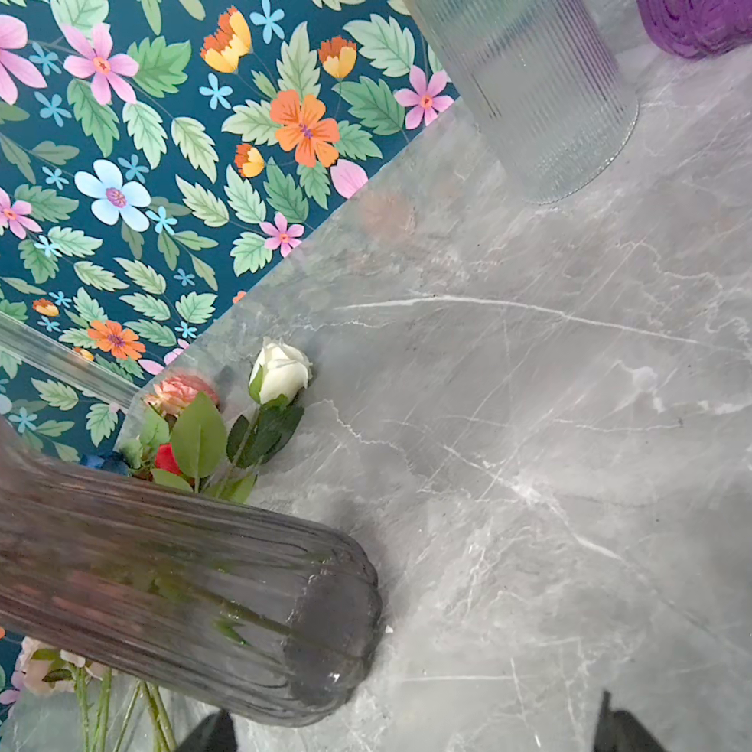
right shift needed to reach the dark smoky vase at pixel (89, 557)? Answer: Nope
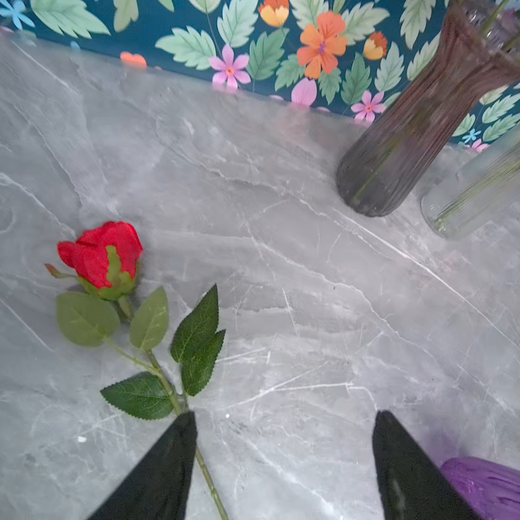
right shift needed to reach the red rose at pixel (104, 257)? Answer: Nope
